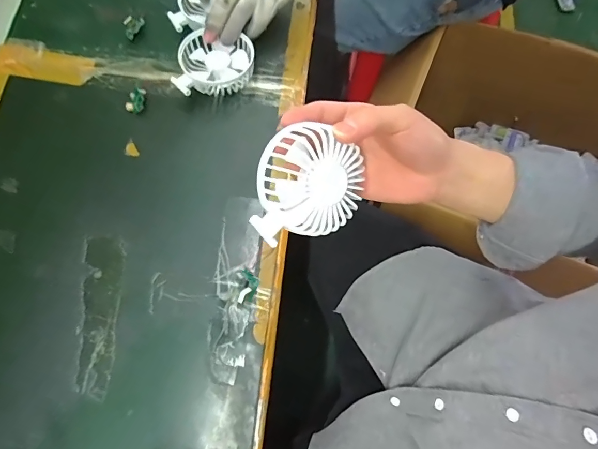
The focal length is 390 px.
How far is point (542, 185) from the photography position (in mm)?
333

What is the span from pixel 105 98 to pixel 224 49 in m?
0.159

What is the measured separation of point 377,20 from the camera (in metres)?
0.756

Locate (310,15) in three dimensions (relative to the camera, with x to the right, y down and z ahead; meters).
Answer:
(0.015, -0.279, 0.515)

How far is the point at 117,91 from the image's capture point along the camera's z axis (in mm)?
482

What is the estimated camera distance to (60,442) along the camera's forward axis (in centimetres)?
37.9

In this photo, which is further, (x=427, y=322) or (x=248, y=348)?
(x=427, y=322)

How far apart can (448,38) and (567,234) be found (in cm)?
62.4

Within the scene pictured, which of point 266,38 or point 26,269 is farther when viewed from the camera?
point 266,38

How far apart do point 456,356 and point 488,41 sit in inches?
26.75

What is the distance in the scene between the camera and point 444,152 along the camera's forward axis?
0.304 metres

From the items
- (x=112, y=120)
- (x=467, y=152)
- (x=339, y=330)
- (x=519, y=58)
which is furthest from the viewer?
(x=519, y=58)

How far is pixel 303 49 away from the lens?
1.653ft

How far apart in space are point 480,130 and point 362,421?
0.821 meters

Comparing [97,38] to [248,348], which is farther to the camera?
[97,38]

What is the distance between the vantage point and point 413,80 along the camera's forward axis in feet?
2.839

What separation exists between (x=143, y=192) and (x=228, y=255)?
12.6 centimetres

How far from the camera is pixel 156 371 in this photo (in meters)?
0.394

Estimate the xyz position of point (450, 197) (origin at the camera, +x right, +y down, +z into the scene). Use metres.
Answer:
(0.127, -0.023, 0.323)

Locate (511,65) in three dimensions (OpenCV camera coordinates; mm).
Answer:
(459, -341, 831)

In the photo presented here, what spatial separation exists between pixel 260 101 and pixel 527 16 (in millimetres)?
1386

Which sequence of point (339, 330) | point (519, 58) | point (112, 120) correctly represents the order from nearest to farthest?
point (112, 120) → point (339, 330) → point (519, 58)

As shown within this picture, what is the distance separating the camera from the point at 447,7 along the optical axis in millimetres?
729
